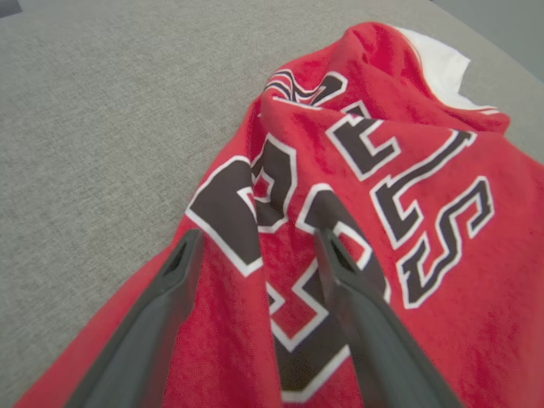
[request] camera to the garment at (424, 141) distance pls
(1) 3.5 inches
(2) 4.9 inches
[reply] (2)
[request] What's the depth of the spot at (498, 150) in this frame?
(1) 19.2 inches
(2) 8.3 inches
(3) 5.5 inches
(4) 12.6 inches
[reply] (3)
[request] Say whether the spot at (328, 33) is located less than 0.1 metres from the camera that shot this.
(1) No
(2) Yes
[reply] (1)
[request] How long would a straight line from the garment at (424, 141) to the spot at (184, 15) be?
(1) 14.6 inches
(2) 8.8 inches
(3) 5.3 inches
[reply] (2)
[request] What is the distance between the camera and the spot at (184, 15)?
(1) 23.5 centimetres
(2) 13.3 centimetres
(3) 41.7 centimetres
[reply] (1)
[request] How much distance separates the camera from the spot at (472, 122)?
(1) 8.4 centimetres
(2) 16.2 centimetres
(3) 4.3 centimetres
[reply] (2)
